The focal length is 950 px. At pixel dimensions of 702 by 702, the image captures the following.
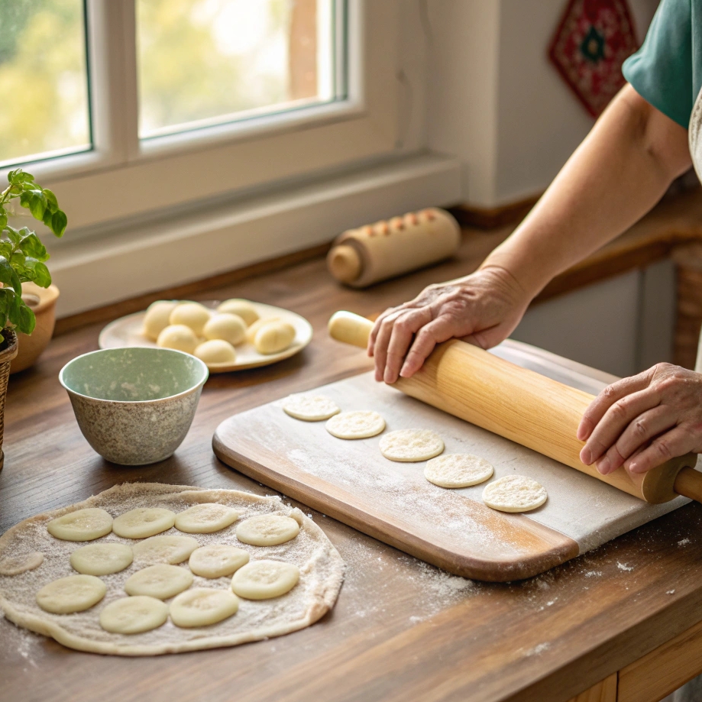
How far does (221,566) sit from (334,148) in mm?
1152

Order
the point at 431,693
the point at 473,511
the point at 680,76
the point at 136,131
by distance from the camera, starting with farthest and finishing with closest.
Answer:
the point at 136,131 → the point at 680,76 → the point at 473,511 → the point at 431,693

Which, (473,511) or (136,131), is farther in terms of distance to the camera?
(136,131)

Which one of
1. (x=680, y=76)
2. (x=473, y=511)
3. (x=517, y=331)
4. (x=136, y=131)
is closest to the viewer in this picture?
(x=473, y=511)

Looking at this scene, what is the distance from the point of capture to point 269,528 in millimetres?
899

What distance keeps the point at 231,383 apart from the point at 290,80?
0.76 meters

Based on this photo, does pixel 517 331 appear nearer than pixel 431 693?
No

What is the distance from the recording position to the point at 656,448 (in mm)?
881

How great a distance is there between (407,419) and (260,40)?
0.91 meters

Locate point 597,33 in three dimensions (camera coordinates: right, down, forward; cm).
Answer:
(52, -67, 199)

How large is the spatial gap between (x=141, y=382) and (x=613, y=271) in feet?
3.57

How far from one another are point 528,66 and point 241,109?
602 mm

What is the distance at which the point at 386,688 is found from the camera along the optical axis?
0.71 meters

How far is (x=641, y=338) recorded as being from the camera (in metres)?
2.10

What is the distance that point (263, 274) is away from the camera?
5.54 ft

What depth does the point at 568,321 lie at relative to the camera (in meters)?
1.89

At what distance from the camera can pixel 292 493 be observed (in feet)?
3.16

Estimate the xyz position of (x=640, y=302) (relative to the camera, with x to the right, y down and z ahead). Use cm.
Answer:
(62, -10, 201)

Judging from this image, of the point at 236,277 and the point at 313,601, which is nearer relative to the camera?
the point at 313,601

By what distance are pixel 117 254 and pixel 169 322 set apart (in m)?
0.20

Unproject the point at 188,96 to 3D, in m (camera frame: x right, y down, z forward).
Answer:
(-0.28, -0.44, 1.63)

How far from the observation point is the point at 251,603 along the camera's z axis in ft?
2.64

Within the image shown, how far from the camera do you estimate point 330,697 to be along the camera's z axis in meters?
0.70
